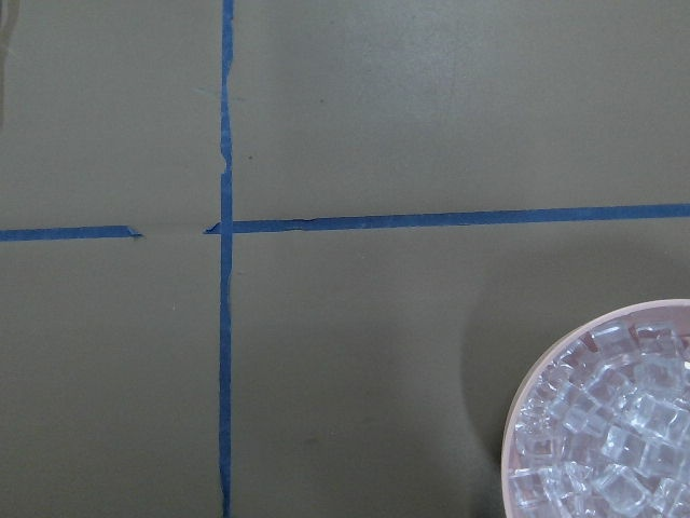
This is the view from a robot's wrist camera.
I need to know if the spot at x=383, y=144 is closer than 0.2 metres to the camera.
nope
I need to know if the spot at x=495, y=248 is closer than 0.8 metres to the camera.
yep
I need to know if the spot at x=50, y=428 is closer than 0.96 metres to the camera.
yep
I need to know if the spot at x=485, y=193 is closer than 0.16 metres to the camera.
nope
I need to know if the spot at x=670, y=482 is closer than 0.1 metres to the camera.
nope
